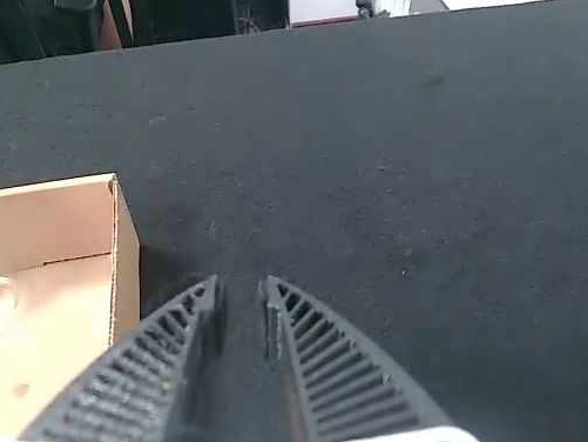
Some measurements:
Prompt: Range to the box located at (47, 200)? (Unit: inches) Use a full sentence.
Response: The camera sees the box located at (47, 200) at a depth of 9.7 inches.

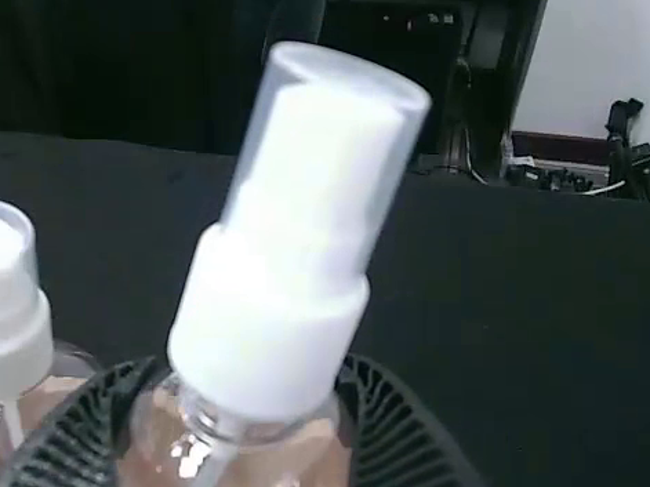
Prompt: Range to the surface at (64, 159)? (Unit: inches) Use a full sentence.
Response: The camera sees the surface at (64, 159) at a depth of 14.8 inches.

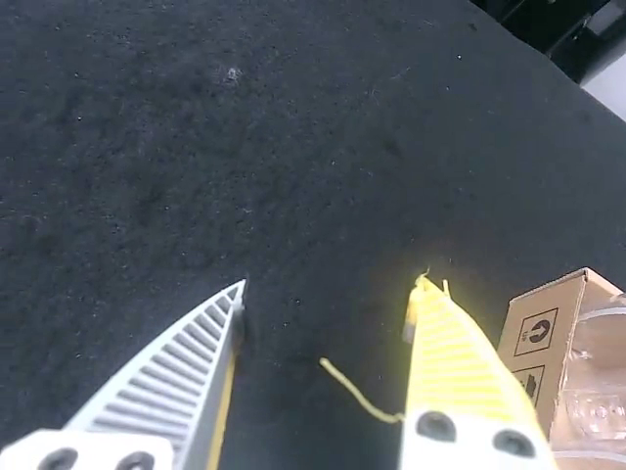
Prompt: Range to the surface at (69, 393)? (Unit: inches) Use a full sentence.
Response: The camera sees the surface at (69, 393) at a depth of 6.8 inches.

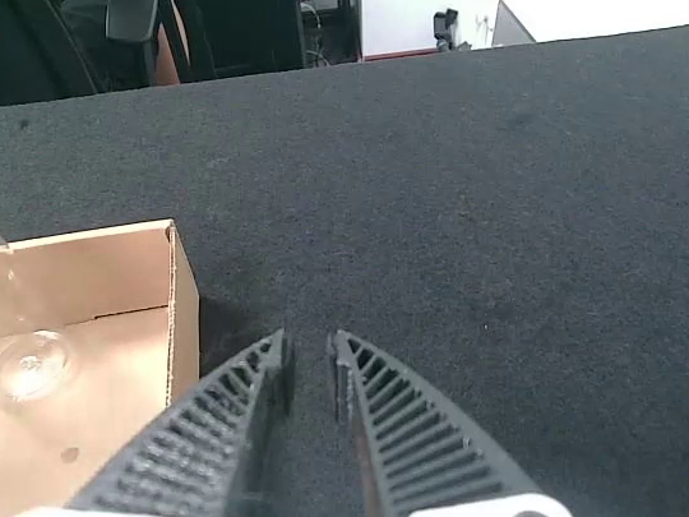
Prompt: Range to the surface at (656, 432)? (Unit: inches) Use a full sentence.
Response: The camera sees the surface at (656, 432) at a depth of 8.4 inches.

